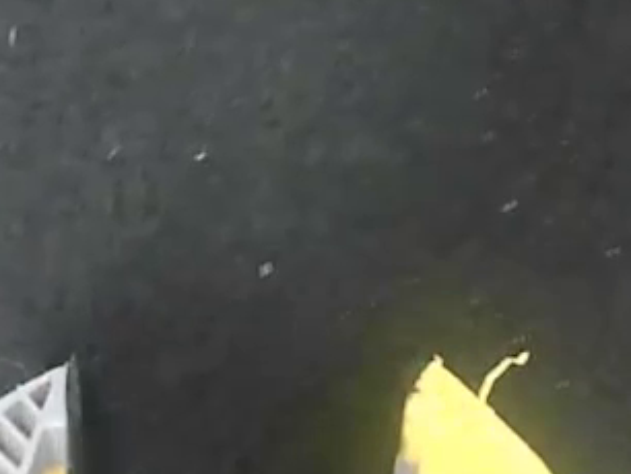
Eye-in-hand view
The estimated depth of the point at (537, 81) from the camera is 131 mm.
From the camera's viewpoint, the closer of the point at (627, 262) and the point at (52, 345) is the point at (52, 345).
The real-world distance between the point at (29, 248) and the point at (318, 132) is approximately 40 mm.
